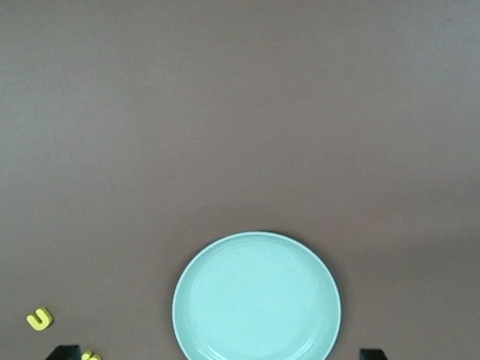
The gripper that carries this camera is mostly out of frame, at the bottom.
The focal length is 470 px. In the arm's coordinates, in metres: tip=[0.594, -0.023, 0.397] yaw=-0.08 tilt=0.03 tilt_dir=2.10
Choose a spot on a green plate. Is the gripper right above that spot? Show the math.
Green plate: at (257, 311)
Where the gripper would land: (248, 207)
Gap right in the image ≈ 0.008 m
Gap up in the image ≈ -0.129 m
Image right, in the arm's axes = (cos(yaw), sin(yaw)) = (cos(-0.08), sin(-0.08)) = (0.997, -0.080)
Image up, in the arm's axes = (-sin(yaw), cos(yaw)) = (0.080, 0.997)
Move = gap right · image right + gap up · image up = 0.008 · (0.997, -0.080) + (-0.129) · (0.080, 0.997) = (-0.002, -0.129) m
New position = tip + move = (0.594, -0.023) + (-0.002, -0.129) = (0.592, -0.152) m
Length of the move = √((-0.002)² + (-0.129)²) = 0.129 m
Lined up (within 0.02 m)? 0.129 ≥ 0.02, so no
